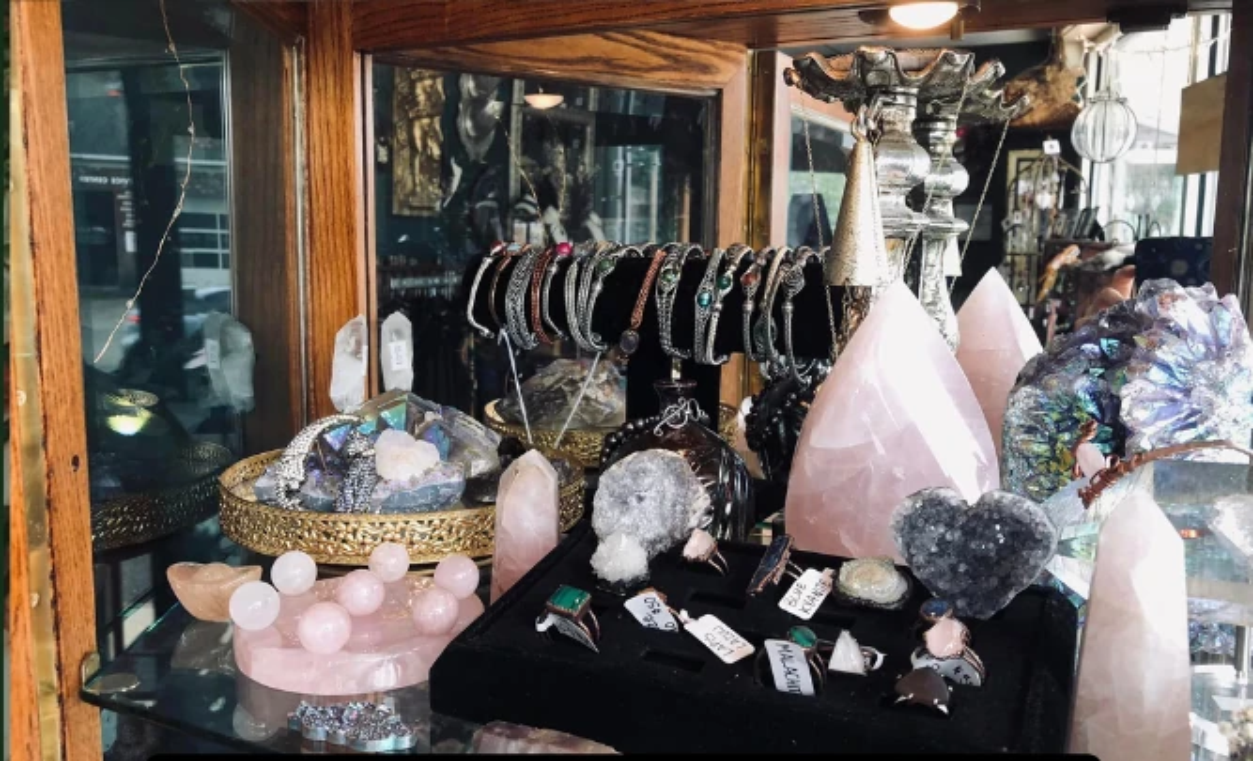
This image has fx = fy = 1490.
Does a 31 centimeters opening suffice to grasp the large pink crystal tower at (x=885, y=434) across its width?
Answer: Yes.
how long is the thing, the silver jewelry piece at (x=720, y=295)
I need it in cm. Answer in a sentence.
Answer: The overall length of the silver jewelry piece at (x=720, y=295) works out to 8.0 centimeters.
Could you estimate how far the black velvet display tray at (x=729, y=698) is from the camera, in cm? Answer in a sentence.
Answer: The black velvet display tray at (x=729, y=698) appears at a camera distance of 64.5 centimeters.
